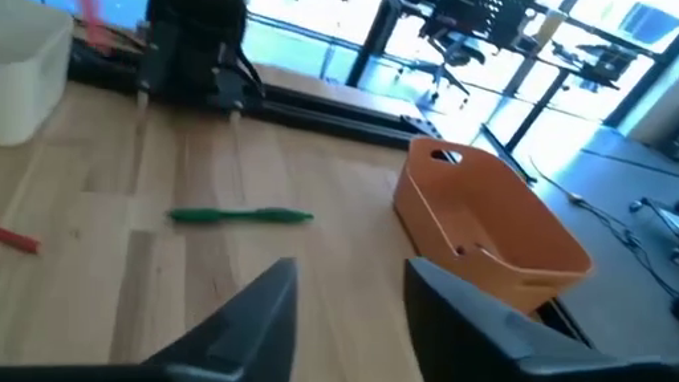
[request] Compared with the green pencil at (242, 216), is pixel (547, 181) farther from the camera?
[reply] Yes.
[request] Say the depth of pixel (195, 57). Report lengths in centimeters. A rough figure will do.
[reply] Approx. 49 centimeters.
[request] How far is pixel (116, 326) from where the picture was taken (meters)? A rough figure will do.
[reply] Approx. 0.27 meters.
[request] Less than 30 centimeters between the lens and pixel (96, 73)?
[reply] No.
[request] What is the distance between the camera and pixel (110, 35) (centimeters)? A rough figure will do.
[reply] Approx. 56 centimeters.
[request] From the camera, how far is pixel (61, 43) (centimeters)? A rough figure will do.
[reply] Approx. 38 centimeters.
